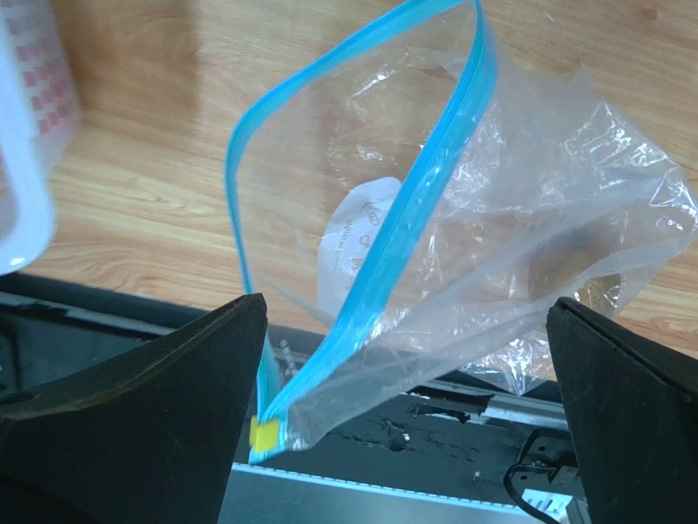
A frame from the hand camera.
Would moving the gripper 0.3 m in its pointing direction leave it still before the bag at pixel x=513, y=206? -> Nope
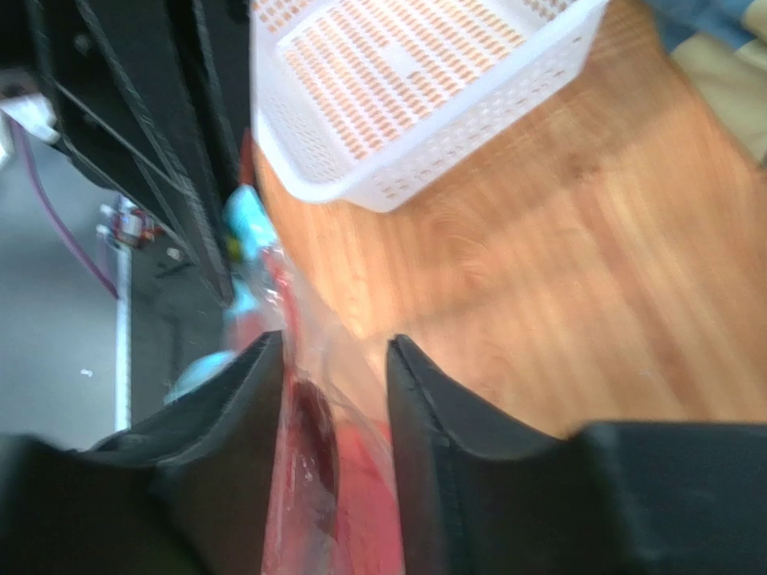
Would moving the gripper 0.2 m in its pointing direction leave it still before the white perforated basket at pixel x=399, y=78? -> Yep
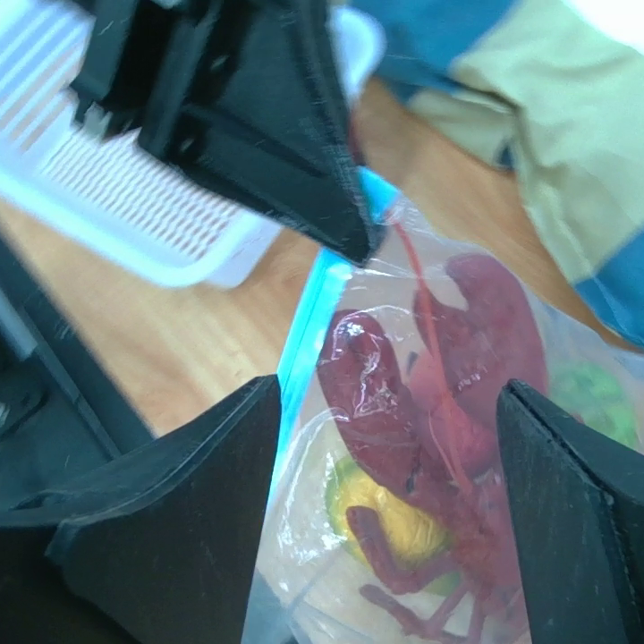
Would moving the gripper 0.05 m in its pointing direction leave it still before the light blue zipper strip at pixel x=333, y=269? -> Yep
